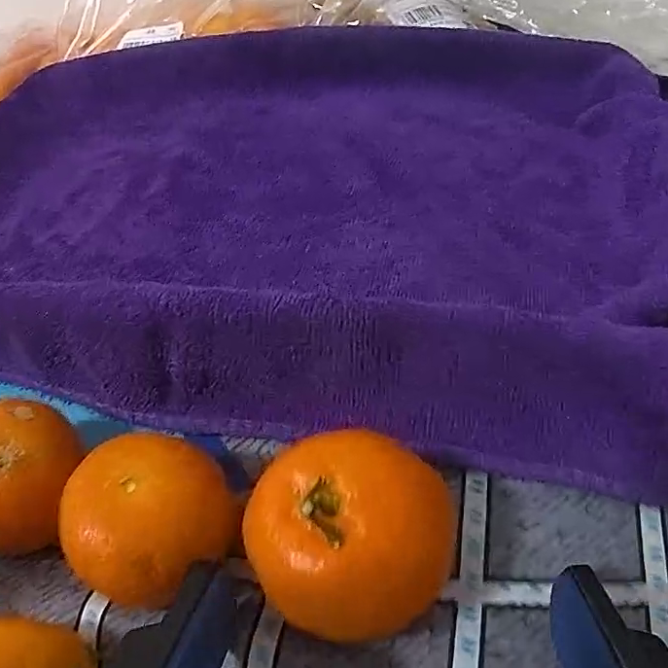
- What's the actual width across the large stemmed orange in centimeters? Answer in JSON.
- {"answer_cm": 4.0}
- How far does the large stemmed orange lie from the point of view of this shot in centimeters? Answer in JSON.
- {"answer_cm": 10.2}
